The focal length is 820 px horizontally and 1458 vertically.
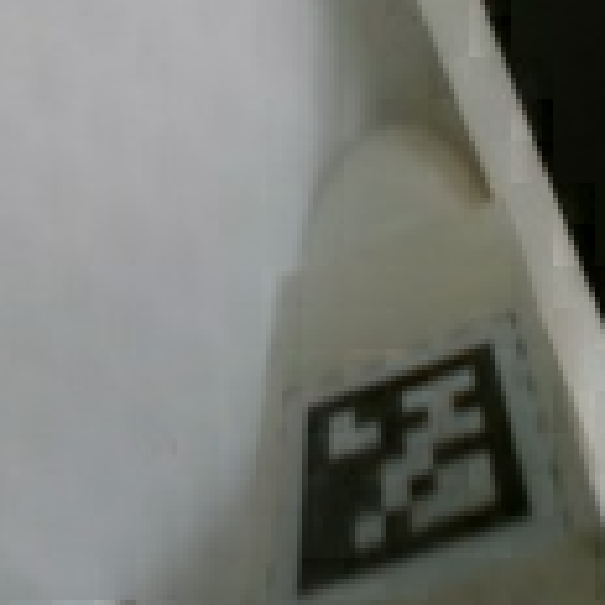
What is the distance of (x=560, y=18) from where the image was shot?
12.6 cm

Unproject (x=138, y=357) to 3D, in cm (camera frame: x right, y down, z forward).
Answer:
(-2.7, 0.5, 14.2)

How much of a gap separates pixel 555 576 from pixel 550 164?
0.07m

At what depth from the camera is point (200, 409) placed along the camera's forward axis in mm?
143

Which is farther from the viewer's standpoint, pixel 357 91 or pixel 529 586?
pixel 357 91

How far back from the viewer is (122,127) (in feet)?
0.44

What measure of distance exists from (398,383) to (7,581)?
0.299 ft

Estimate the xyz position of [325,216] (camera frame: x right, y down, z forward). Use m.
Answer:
(0.004, -0.008, 0.131)

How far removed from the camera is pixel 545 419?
0.08m

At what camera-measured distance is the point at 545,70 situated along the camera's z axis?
12.8 centimetres

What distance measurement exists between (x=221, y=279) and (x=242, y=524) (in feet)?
0.09

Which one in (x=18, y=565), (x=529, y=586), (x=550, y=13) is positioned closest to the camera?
(x=529, y=586)

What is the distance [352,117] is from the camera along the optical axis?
13.1cm

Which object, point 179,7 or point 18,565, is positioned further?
point 18,565

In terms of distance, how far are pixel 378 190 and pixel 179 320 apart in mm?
37

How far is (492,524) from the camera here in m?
0.07

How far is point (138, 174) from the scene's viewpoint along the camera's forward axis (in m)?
0.14

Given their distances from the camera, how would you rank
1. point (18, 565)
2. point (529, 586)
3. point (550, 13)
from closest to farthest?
point (529, 586)
point (550, 13)
point (18, 565)

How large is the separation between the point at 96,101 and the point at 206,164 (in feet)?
0.06

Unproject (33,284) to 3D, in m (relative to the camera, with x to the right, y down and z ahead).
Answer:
(-0.043, -0.002, 0.140)

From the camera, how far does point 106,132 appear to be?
13.4 cm
